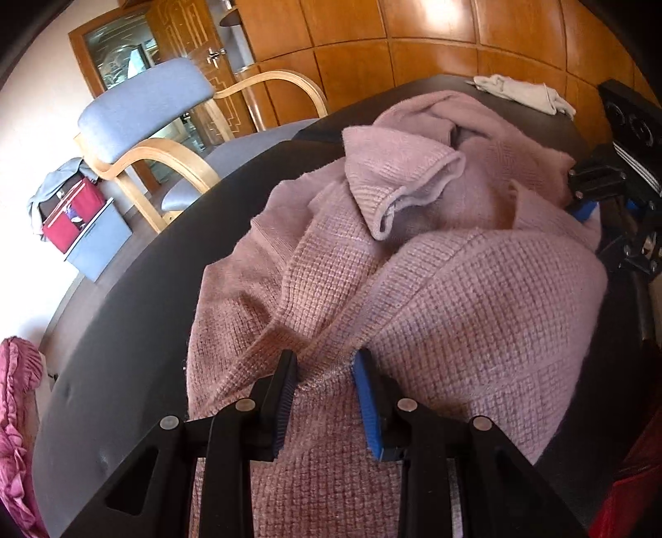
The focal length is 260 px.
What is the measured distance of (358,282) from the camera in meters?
0.14

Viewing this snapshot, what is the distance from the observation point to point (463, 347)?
0.09 m

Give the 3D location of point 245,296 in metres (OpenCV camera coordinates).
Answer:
(-0.056, 0.005, 0.173)

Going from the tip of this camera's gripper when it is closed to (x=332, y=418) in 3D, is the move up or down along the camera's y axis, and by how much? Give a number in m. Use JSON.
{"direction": "down", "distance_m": 0.024}

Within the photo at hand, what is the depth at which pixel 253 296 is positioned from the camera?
0.17 m

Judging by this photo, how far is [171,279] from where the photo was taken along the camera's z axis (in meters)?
0.24

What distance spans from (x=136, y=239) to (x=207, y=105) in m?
1.26

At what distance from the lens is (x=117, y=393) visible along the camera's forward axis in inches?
6.97

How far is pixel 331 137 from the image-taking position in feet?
1.17

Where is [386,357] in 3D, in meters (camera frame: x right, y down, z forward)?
(0.028, 0.031, 0.110)

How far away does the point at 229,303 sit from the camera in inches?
6.78

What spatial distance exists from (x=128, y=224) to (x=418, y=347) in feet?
7.02

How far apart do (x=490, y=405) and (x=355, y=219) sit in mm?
126

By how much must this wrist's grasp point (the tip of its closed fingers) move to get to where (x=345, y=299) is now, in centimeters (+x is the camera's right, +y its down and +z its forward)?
(1.1, -2.9, 0.5)

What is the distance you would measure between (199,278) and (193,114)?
267.1cm

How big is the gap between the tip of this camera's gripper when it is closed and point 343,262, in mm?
52

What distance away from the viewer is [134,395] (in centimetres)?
17.2

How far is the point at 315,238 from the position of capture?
15.0cm

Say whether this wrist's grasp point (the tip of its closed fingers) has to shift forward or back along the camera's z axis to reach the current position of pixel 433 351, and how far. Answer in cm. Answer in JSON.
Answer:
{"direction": "back", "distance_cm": 2.9}

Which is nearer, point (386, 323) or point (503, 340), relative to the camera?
point (503, 340)

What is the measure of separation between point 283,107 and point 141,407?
1.57 m

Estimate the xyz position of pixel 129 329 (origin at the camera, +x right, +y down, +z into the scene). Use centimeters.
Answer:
(-21.6, 4.5, 21.9)

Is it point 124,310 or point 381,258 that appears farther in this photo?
point 124,310

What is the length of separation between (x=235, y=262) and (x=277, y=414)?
154 mm

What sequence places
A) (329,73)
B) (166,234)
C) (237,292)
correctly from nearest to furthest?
1. (237,292)
2. (166,234)
3. (329,73)

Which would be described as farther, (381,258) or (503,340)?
(381,258)

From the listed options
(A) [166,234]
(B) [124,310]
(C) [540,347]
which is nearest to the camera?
(C) [540,347]
